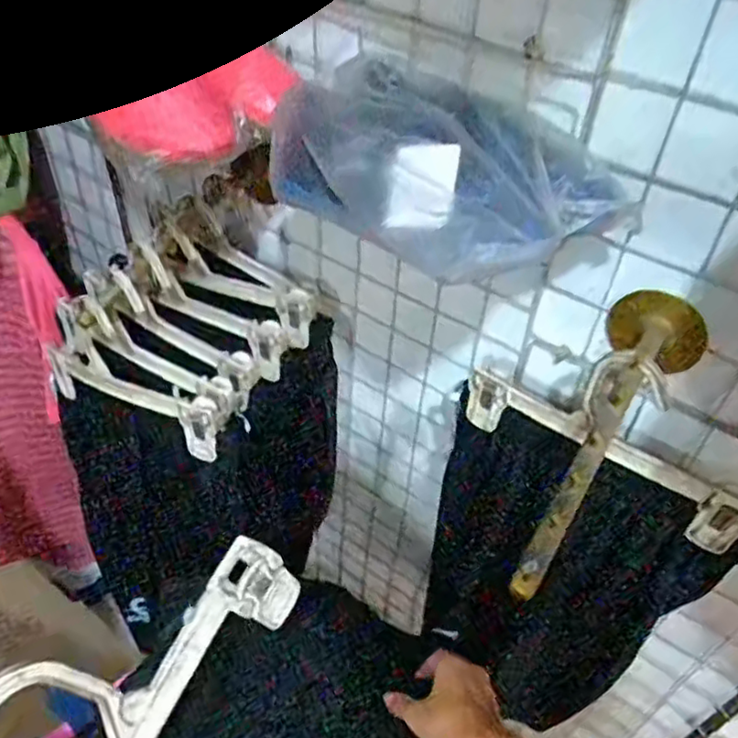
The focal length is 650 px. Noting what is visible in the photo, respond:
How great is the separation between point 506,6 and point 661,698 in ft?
2.524

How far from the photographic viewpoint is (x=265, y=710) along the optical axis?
61.1cm

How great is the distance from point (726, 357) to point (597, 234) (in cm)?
13.3

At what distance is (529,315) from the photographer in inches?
23.32

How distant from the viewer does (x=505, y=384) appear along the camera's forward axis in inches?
22.65

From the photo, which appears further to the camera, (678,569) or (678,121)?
(678,569)

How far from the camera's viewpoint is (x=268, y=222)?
0.739 m

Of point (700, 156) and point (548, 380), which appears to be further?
point (548, 380)

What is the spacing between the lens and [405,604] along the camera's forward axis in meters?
1.053

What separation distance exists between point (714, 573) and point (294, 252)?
20.49 inches

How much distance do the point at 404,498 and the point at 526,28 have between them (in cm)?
59.9

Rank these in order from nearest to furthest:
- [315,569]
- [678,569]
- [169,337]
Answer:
[678,569] → [169,337] → [315,569]

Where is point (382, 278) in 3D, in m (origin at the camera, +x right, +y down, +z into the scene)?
(0.014, -0.093, 0.678)

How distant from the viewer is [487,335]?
635 millimetres

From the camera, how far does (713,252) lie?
0.461 m

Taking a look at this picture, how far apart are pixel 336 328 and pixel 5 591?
5.904 ft

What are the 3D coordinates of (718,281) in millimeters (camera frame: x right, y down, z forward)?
(249, -62, 466)

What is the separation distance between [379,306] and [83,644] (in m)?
1.238

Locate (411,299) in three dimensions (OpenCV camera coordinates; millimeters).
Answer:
(43, -70, 667)

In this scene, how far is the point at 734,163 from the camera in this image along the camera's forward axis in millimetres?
420

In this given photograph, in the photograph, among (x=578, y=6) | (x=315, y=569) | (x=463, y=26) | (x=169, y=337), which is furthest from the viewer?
(x=315, y=569)

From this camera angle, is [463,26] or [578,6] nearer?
[578,6]

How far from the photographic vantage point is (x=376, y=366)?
765mm
